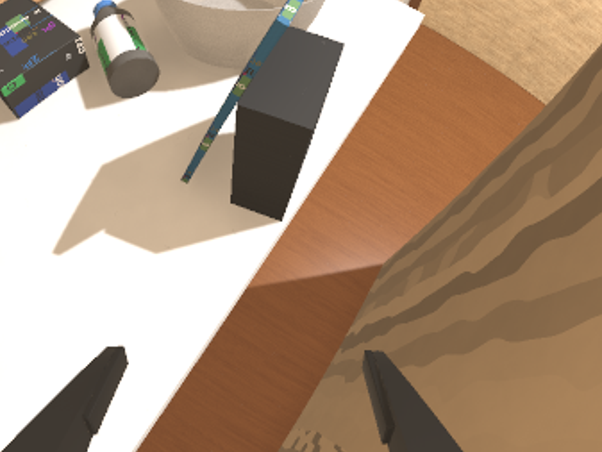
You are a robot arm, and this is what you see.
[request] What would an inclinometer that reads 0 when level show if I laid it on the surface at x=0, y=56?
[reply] 0°.
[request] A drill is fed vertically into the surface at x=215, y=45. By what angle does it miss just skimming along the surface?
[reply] 17°.
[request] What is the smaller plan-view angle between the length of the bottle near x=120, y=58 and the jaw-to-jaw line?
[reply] 62°.
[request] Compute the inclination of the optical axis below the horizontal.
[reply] 63°.
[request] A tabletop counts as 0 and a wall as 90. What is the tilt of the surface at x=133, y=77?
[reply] 90°.
